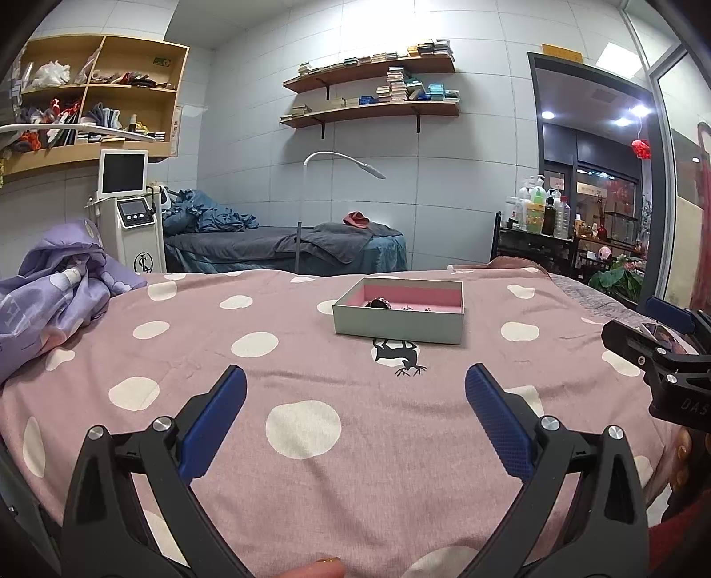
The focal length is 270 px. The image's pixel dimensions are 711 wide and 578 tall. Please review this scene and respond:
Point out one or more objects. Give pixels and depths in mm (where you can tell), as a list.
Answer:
- pink polka-dot bedspread [310, 480]: 168 mm
- shallow pale green box [398, 327]: 393 mm
- white machine [133, 214]: 1063 mm
- floor lamp [298, 248]: 1024 mm
- bottle cart [538, 236]: 894 mm
- crumpled purple blanket [53, 285]

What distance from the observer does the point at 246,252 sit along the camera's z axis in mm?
1295

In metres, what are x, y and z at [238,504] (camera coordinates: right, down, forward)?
(-0.084, 0.157, 0.137)

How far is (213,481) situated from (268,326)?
0.297m

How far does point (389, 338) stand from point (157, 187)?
1663mm

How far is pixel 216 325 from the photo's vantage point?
419mm

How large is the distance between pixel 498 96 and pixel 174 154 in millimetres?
2939

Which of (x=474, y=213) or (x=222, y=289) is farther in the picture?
(x=474, y=213)

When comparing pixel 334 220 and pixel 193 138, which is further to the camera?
pixel 193 138

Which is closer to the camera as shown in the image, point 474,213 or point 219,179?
point 474,213

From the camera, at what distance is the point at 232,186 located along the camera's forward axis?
2256mm

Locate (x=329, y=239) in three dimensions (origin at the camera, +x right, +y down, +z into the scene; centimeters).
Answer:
(-10.2, -19.5, 111.5)

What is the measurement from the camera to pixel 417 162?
151.2 cm

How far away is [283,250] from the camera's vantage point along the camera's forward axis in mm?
1150

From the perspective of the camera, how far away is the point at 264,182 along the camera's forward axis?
81.57 inches

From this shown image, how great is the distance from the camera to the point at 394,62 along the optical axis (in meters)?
1.220

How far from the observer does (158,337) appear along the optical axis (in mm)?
348

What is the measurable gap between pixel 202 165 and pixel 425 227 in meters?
2.419
